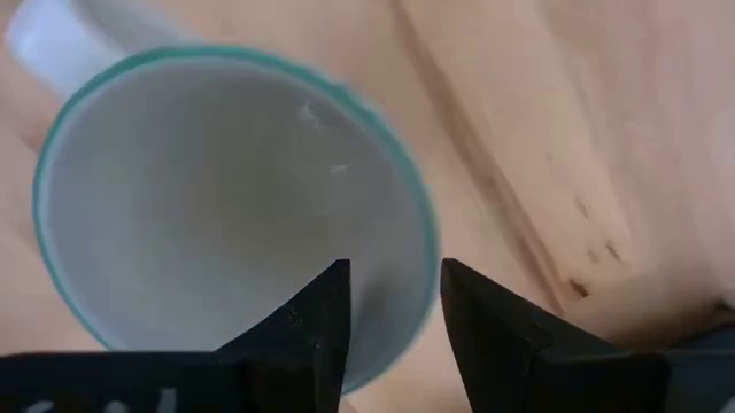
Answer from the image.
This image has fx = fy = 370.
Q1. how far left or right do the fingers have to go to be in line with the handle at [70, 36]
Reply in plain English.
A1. Laterally, the handle at [70, 36] lies away from the gripper tips by 14.3 cm to the left.

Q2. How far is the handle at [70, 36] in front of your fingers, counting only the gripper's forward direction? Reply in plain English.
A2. For the fingertips to be even with the handle at [70, 36], the arm must advance 8.8 cm.

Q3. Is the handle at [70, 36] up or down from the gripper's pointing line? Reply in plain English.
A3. In the gripper's frame, the vertical direction toward the handle at [70, 36] is up.

